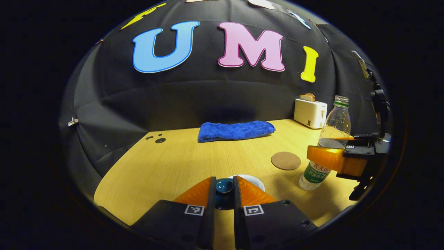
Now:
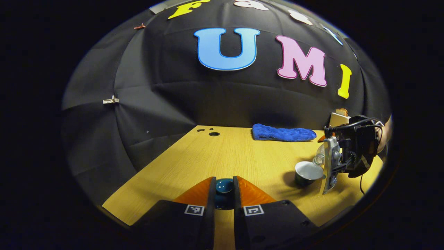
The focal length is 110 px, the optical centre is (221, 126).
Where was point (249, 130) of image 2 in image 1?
[198, 130]
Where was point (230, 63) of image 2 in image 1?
[164, 63]
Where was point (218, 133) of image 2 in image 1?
[165, 139]
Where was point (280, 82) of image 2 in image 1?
[224, 73]
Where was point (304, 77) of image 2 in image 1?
[253, 64]
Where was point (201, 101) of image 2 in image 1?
[143, 108]
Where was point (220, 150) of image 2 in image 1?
[158, 160]
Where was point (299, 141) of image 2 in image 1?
[253, 137]
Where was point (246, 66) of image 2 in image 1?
[181, 62]
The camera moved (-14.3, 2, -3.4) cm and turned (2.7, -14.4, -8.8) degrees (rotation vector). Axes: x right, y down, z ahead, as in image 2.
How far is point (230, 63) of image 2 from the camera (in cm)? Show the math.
Same point in image 1: (164, 63)
Lens distortion: too large to triangulate
Depth by eye: about 44.9 cm
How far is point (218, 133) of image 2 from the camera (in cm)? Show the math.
Same point in image 1: (165, 139)
Lens distortion: too large to triangulate
Depth by eye: about 57.2 cm
